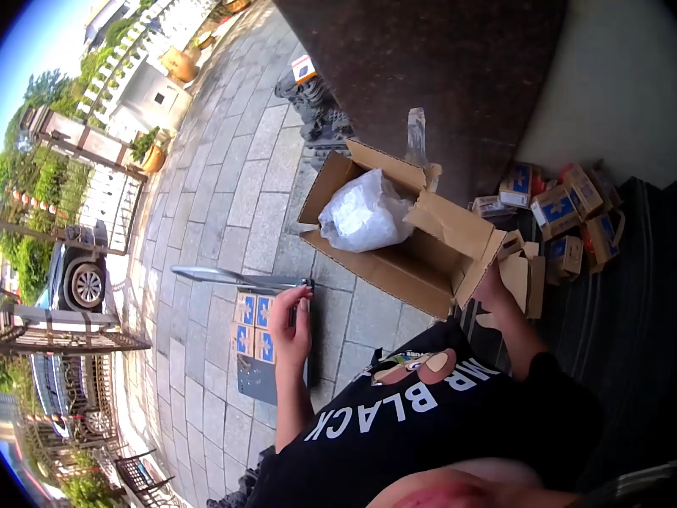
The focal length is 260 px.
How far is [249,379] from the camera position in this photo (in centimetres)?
161.6

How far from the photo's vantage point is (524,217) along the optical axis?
3.467 feet

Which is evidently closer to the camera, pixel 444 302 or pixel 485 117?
pixel 444 302

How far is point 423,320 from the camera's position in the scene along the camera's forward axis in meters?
1.41

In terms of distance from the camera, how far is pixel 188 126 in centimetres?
270.4

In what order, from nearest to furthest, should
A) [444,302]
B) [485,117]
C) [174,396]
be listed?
1. [444,302]
2. [485,117]
3. [174,396]

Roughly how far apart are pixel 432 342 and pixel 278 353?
0.46m

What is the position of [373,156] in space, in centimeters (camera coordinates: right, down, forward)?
(4.2, -11.8, 29.9)

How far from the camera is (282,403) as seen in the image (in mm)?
404

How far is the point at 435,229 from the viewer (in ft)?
0.90

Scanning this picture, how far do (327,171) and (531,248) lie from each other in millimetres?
981

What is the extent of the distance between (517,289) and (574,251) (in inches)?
12.93

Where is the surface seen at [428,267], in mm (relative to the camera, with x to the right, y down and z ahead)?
(150, 23, 421)

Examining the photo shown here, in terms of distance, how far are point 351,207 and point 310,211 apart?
0.05m

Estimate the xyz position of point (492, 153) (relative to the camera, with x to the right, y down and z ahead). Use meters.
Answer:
(0.565, -0.370, 0.790)

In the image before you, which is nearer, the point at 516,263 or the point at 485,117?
the point at 485,117

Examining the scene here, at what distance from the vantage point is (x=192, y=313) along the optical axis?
214.7 centimetres

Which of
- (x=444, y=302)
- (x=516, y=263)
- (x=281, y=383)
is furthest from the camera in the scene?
(x=516, y=263)

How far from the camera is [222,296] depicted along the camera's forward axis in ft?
6.63

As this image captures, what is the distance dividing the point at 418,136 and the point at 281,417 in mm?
489

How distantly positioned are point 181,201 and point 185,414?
2.29 metres

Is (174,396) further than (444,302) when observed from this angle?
Yes

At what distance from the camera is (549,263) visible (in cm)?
90.5
